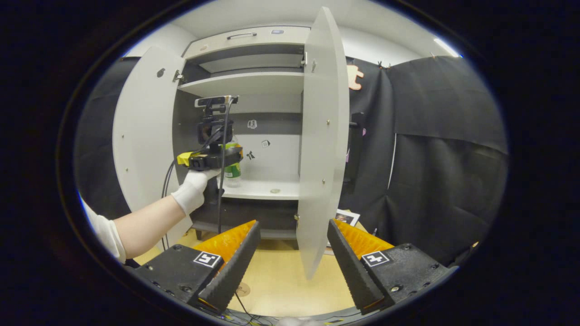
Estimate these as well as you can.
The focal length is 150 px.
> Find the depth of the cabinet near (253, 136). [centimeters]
67.8 centimeters
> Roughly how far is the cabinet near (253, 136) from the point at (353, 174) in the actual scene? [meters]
0.572 meters
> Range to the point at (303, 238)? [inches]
15.0 inches
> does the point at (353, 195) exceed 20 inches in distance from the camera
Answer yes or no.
Yes
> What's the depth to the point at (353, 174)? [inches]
8.3 inches
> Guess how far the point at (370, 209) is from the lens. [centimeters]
107.5 centimeters
